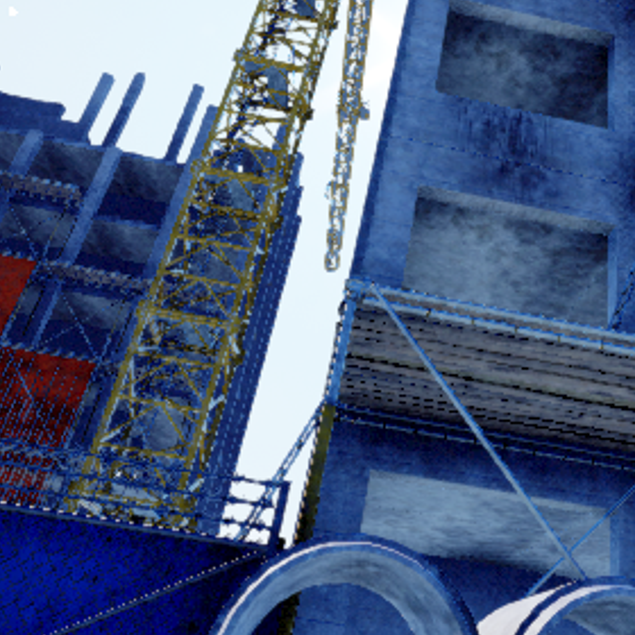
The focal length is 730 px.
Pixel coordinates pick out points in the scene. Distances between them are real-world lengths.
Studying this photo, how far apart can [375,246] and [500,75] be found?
6219 mm

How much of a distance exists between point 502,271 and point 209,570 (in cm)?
902

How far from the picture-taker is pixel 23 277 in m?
33.8

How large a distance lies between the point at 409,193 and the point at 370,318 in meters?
4.14

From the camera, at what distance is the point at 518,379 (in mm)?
6849

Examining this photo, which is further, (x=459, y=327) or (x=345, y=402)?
(x=345, y=402)

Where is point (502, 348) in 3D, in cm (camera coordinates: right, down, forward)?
(165, 26, 628)

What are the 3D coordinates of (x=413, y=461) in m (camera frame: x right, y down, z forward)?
(1.15, 1.61, 8.40)

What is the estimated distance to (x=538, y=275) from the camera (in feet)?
40.7

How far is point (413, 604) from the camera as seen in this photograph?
3.91m

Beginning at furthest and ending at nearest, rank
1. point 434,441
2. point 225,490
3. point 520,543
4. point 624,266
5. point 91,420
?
point 225,490 → point 91,420 → point 520,543 → point 624,266 → point 434,441

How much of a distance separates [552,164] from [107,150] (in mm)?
32781

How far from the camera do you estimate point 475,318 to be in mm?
5564

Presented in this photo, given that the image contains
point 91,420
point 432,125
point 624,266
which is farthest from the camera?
point 91,420

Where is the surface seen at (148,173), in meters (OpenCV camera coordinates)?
(-8.75, -7.92, 40.39)

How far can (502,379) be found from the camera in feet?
23.0

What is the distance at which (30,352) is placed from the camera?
32.4 m

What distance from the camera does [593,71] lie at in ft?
42.3

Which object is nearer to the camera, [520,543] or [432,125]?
[432,125]

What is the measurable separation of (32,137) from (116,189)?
5073 millimetres

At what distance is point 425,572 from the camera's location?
3332 millimetres

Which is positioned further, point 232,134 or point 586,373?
point 232,134

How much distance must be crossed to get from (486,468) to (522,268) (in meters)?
4.99
